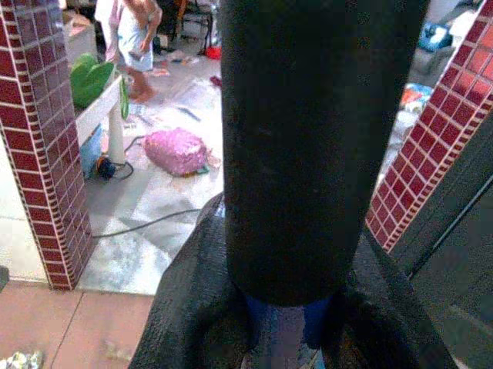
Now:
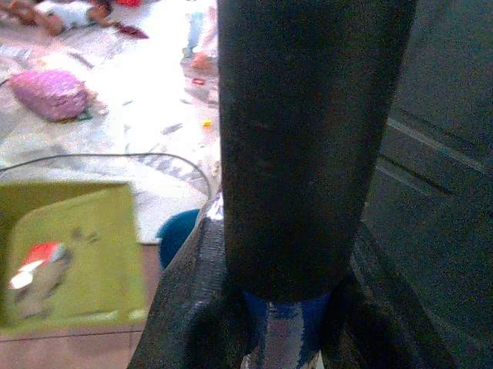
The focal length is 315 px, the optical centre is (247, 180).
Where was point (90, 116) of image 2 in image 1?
[207, 170]
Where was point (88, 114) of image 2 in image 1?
[206, 167]
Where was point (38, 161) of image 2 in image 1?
[172, 216]
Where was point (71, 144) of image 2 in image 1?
[195, 198]
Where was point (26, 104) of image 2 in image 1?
[157, 161]
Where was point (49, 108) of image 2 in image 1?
[178, 165]
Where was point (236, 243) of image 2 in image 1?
on the gripper
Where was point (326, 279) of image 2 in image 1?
on the gripper
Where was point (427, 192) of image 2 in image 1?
out of view
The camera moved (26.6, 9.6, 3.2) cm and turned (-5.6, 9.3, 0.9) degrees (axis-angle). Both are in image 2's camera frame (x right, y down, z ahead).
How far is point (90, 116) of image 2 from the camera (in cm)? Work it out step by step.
Same point in image 1: (207, 170)
Lens distortion: small
With the camera's turn undone = (207, 170) rotated by (5.6, -9.3, -0.9) degrees = (152, 139)
Parallax in x = 152 - 90 = 62 px
Pixels from centre = 152 - 247 = -95 px
Depth = (focal length * move right - pixels from centre * move ahead) / parallax = (315 * 26.6 - (-95) * 3.2) / 62 = (8379 - (-304)) / 62 = 8683 / 62 = 140.0 cm
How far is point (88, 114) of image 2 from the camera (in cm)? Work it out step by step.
Same point in image 1: (206, 167)
Lens distortion: small
With the camera's turn undone = (206, 167) rotated by (5.6, -9.3, -0.9) degrees = (151, 136)
Parallax in x = 151 - 88 = 63 px
Pixels from centre = 151 - 247 = -96 px
Depth = (focal length * move right - pixels from centre * move ahead) / parallax = (315 * 26.6 - (-96) * 3.2) / 63 = (8379 - (-307.2)) / 63 = 8686.2 / 63 = 137.9 cm
